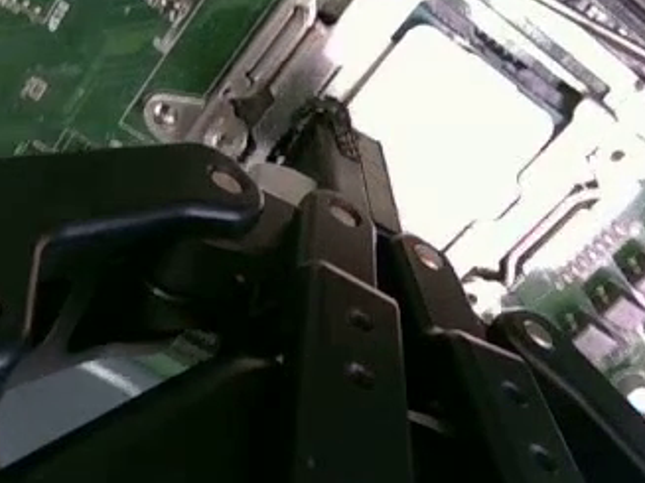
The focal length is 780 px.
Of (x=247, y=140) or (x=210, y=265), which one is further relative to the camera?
(x=247, y=140)

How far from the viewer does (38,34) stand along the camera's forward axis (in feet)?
0.511

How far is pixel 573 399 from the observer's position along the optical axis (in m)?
0.112

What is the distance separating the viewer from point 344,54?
0.154 m

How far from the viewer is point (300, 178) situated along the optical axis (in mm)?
138

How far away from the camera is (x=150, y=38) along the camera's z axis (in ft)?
0.517

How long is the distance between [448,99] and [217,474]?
105mm

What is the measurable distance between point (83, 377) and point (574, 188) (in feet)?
0.416

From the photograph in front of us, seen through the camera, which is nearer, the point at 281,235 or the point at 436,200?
the point at 281,235

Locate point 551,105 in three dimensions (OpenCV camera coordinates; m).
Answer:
(0.047, -0.028, 0.165)

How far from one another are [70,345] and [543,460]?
6.0cm

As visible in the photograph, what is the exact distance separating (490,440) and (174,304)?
48 mm

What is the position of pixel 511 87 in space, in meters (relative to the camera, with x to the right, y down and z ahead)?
(0.038, -0.031, 0.159)

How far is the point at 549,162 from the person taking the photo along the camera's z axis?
0.170 m

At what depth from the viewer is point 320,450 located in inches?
2.86

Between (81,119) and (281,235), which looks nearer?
(281,235)

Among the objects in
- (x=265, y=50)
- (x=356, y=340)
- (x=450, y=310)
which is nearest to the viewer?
(x=356, y=340)

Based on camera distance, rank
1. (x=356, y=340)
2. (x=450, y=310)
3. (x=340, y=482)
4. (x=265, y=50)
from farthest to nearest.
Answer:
(x=265, y=50), (x=450, y=310), (x=356, y=340), (x=340, y=482)

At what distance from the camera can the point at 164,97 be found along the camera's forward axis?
0.163 meters

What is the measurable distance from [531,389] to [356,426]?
0.106 feet

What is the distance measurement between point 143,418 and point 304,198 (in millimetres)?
56

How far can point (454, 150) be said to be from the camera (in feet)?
0.544

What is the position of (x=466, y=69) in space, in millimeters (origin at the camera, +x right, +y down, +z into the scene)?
(28, -34, 156)
